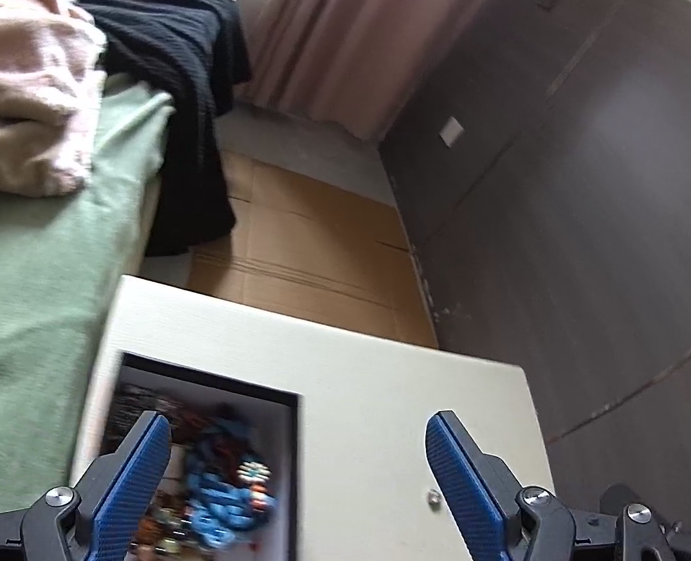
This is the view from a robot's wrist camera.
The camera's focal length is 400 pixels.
camera depth of the spot at column 248, row 367 (centimeters): 27.0
depth at the spot at column 451, row 190 (centimeters): 119.8
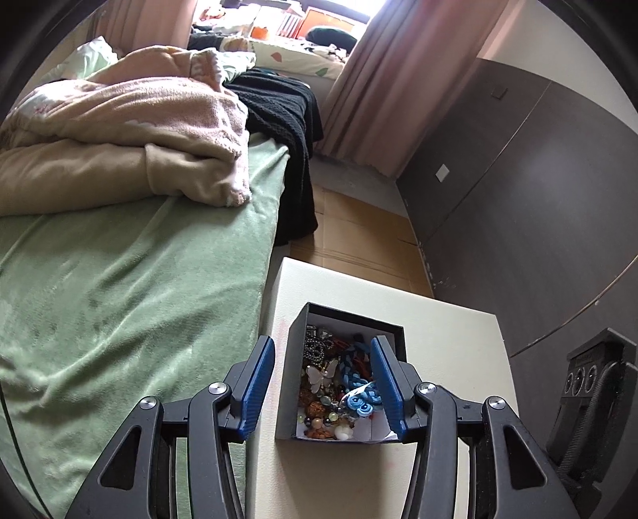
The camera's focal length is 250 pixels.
camera depth of the spot at column 225, row 160 (centimeters): 30.8
depth at the spot at column 375, row 141 (centimeters): 134.5
